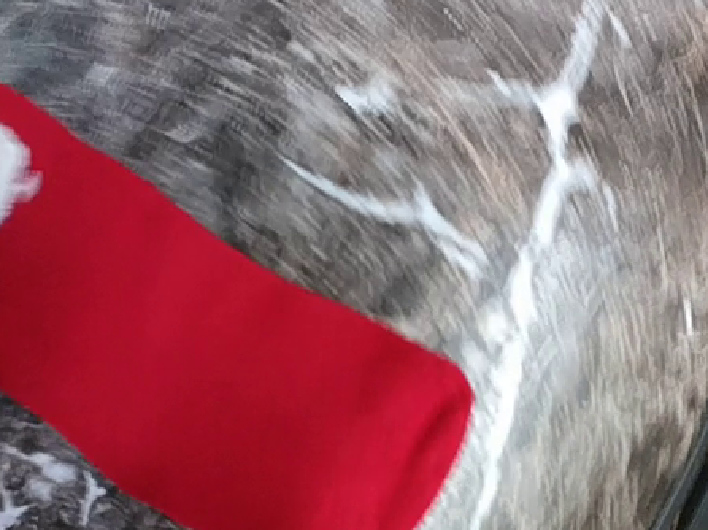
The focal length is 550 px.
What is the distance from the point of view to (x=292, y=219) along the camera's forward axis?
0.554 ft

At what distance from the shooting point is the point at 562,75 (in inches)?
7.50

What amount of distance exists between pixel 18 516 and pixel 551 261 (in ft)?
0.65

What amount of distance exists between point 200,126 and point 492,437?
0.454 feet

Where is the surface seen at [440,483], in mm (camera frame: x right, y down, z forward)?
(27, 66, 156)

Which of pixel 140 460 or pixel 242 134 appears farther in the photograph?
pixel 242 134

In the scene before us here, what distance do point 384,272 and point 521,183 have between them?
5.8cm

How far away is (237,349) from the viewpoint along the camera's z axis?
0.504 ft

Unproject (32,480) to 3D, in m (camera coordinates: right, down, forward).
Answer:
(-0.104, 0.068, 0.145)

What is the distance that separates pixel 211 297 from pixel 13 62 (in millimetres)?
121

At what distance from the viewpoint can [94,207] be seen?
15.2 centimetres

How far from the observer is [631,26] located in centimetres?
20.0

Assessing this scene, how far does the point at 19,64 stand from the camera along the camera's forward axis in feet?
0.55

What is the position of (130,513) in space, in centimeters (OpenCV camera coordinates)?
(-7.0, 7.7, 14.8)

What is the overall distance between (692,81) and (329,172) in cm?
16.8

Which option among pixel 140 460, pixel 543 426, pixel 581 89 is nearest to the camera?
pixel 140 460

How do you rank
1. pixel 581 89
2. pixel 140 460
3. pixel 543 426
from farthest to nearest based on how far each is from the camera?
pixel 581 89, pixel 543 426, pixel 140 460

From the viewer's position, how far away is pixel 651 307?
0.18 m

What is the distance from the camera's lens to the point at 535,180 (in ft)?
0.59

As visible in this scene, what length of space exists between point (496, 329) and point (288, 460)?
7.7 centimetres

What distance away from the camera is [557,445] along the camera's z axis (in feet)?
0.55

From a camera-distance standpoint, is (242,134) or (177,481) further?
(242,134)

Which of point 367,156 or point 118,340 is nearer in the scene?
point 118,340
